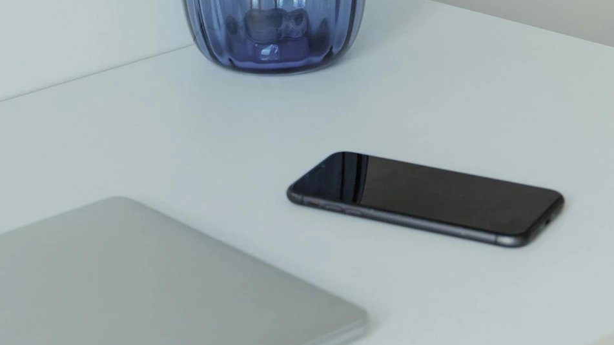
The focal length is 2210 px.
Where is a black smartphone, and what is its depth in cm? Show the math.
Pixel: (428, 198)
Edges: (297, 180), (552, 216)
Span in the image = √((552 − 297)² + (216 − 180)²) = 258 px
Physical span ≈ 13.4 cm
Depth = focal length × physical span / span in the image = 2210 × 13.4 / 258 = 114.8 cm
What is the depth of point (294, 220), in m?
1.150
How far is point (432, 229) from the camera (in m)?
1.126
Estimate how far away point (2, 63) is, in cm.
137.5
